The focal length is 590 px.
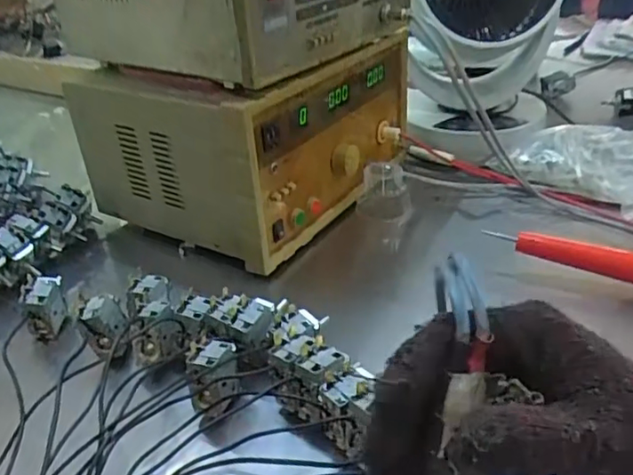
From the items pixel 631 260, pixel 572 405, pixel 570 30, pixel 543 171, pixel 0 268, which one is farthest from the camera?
pixel 570 30

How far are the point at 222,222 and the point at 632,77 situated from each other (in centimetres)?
88.2

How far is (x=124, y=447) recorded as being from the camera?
399 mm

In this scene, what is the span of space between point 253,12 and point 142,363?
0.948 feet

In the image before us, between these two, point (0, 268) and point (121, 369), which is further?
point (0, 268)

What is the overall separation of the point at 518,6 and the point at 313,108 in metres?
0.374

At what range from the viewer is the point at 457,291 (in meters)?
0.276

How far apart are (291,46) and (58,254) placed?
0.340 metres

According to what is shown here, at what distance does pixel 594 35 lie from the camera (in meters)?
1.243

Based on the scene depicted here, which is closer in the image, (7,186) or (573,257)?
(573,257)

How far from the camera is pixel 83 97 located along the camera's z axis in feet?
1.923

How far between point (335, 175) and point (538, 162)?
244 millimetres

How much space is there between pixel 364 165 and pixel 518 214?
0.184m

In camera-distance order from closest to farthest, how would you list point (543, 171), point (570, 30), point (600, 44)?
point (543, 171) < point (600, 44) < point (570, 30)

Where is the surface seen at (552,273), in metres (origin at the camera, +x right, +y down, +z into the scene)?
(0.215, 0.033, 0.534)

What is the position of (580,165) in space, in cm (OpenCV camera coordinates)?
(30.0, -8.2, 66.4)

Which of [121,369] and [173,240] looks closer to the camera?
[121,369]

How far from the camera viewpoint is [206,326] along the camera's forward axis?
455 mm

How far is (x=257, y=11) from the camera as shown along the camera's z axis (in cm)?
45.9

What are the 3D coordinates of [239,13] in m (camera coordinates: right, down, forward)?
(-0.059, -0.172, 0.452)

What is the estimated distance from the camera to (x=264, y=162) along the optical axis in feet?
1.740

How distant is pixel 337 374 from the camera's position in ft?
1.266

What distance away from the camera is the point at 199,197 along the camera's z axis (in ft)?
1.870
